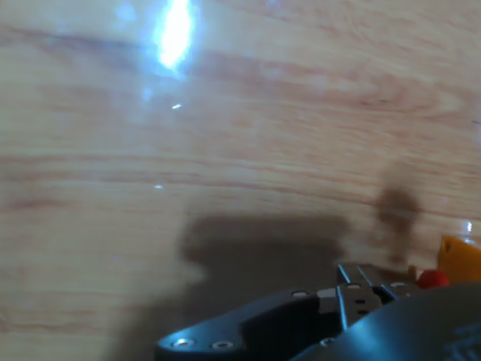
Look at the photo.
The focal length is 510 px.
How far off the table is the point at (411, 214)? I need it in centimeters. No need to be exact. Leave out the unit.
0
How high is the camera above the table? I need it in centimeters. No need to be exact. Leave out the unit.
30
